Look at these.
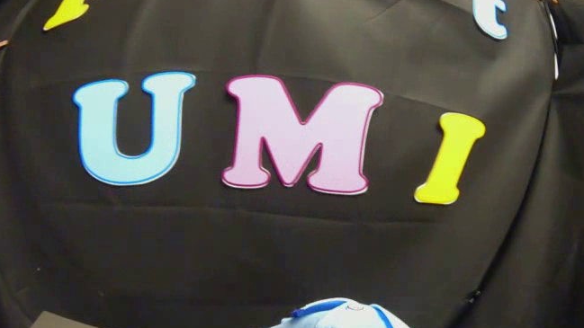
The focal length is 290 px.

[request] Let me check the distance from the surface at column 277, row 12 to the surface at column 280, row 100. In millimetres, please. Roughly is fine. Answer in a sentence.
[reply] I'd say 264 mm.
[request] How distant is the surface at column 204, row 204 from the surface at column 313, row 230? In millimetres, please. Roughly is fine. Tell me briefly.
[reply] About 289 mm.
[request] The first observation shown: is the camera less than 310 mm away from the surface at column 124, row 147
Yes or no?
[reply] no
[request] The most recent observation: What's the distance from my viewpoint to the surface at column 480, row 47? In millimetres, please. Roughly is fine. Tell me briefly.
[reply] Maybe 661 mm.
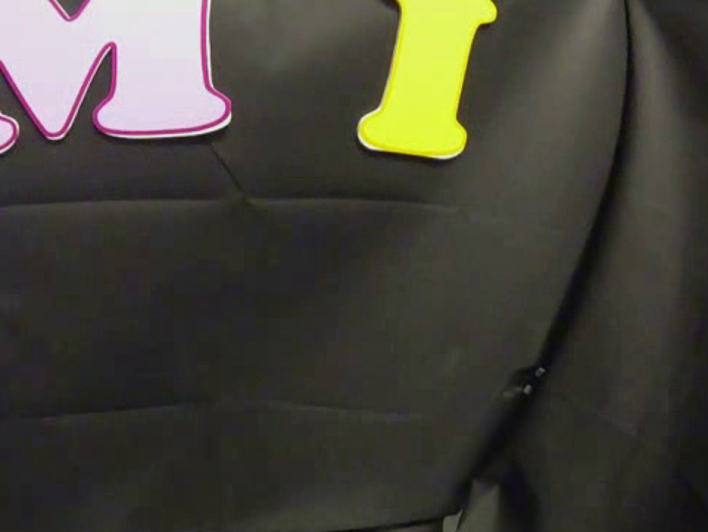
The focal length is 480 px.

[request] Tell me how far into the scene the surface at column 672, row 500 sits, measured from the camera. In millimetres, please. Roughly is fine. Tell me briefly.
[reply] Roughly 543 mm from the viewpoint.
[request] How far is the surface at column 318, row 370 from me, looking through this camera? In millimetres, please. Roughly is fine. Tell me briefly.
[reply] 670 mm or so.
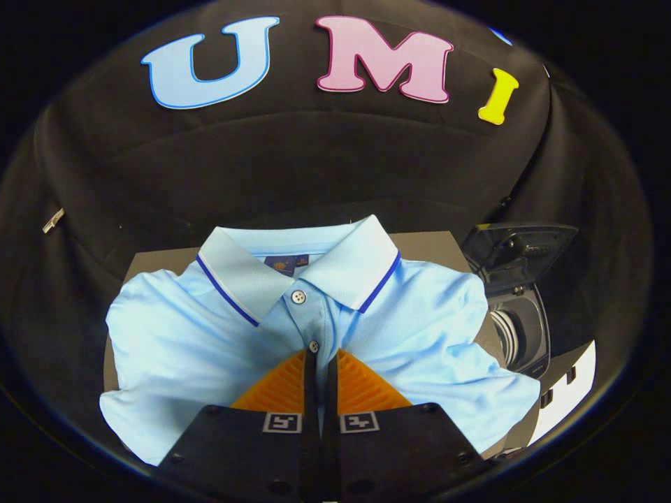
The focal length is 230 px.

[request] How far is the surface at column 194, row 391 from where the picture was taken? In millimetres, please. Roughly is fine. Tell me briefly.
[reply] 104 mm from the camera.
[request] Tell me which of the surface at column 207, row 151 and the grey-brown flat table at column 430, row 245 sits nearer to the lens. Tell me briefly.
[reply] The grey-brown flat table at column 430, row 245, it seems.
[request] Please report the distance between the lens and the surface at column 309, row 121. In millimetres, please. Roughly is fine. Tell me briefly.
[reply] Close to 479 mm.
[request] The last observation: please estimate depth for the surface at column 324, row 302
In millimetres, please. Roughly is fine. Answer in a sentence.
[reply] The depth is 160 mm.
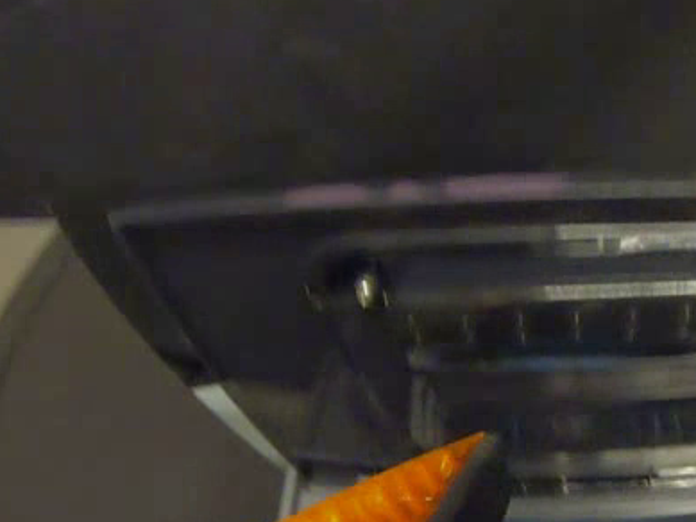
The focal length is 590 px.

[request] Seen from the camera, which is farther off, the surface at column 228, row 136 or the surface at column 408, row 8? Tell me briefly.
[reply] Probably the surface at column 228, row 136.
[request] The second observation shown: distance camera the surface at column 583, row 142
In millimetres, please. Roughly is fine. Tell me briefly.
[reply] Estimated at 665 mm.
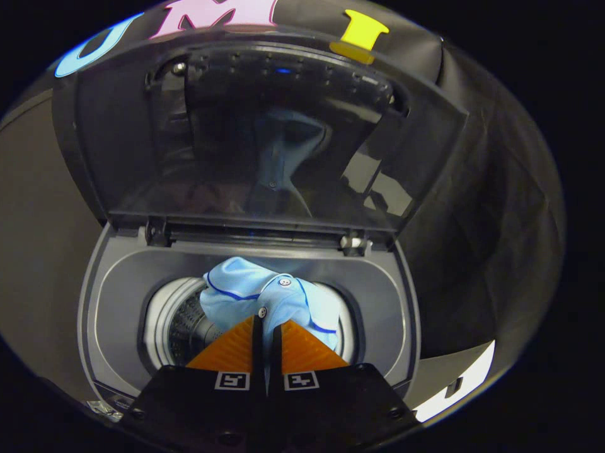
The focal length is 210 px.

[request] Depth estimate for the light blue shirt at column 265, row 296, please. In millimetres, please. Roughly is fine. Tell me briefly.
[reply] Approximately 142 mm.
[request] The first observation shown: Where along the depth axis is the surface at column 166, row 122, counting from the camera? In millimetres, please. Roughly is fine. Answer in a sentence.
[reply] The depth is 663 mm.
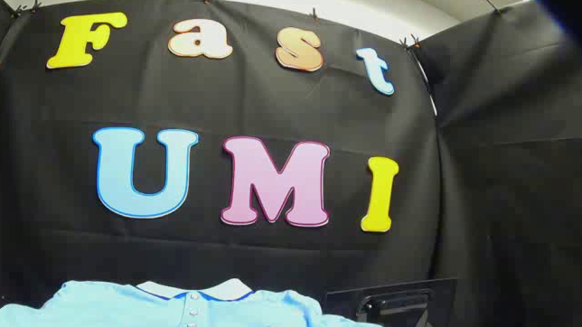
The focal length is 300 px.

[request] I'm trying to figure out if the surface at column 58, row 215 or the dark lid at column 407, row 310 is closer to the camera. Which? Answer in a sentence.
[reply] The dark lid at column 407, row 310 is closer to the camera.
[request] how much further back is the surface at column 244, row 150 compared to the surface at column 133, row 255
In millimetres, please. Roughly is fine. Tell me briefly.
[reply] Around 207 mm, I think.
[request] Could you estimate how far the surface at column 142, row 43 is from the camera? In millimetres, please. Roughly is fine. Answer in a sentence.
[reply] The camera is 925 mm from the surface at column 142, row 43.
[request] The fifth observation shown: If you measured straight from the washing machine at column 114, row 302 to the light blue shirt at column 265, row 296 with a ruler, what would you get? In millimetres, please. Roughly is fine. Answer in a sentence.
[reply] I get 172 mm.
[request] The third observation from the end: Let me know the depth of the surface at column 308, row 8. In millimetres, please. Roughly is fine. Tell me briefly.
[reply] 589 mm.
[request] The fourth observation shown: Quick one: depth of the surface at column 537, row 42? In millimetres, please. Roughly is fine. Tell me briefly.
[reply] Looks like 556 mm.
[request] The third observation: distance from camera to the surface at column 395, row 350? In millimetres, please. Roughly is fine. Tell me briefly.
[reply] Roughly 134 mm.
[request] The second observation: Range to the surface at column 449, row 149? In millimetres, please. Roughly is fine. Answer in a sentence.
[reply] It's 610 mm away.
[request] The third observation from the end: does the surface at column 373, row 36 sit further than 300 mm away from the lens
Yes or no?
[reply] yes
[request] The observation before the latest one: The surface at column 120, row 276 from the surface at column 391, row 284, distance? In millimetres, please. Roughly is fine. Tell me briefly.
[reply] Just about 316 mm.
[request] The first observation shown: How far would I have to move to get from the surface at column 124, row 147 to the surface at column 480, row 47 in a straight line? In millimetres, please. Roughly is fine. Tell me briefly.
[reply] 987 mm
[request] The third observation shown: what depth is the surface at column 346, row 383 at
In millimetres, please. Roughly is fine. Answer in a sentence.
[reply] Its depth is about 94 mm.
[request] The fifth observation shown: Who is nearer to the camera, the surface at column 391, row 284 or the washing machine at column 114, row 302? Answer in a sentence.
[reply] It's the washing machine at column 114, row 302.
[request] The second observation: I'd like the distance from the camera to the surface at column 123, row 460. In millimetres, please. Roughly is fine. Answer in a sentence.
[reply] That's 619 mm.
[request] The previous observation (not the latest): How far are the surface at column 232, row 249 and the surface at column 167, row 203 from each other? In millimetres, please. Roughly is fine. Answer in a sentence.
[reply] The distance is about 92 mm.
